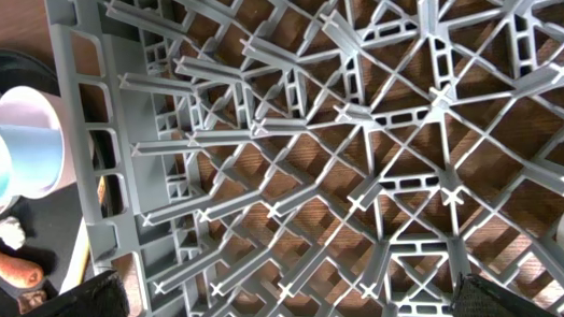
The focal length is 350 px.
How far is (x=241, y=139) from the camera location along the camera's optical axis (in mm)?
296

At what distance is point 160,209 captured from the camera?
27.8 centimetres

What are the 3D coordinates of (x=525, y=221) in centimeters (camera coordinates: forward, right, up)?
(24.6, 17.7, -4.6)

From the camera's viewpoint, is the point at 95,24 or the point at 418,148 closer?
the point at 418,148

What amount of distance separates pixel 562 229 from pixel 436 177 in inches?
3.19

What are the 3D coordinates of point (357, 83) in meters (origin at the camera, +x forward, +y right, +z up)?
(0.271, 0.059, 0.058)

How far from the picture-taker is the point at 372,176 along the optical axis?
0.27 meters

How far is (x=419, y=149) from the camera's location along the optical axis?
0.875 feet

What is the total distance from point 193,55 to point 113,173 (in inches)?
5.20

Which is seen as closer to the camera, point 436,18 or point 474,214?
point 436,18

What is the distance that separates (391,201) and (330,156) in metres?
0.06

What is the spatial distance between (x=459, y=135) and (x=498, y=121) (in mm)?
28

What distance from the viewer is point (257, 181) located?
0.33 metres

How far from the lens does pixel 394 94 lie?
0.888ft

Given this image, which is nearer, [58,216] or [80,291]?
[80,291]

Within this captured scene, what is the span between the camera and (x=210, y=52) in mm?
326

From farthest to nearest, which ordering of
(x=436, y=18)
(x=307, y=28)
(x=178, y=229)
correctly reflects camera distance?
1. (x=178, y=229)
2. (x=307, y=28)
3. (x=436, y=18)

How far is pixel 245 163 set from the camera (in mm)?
333

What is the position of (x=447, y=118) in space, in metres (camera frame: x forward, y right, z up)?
(0.256, 0.123, 0.030)

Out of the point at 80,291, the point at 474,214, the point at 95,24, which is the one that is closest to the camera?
the point at 80,291

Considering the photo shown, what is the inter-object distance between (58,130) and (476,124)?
0.41 meters

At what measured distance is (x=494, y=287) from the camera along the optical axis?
81 mm

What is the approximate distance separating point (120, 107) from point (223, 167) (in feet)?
0.34
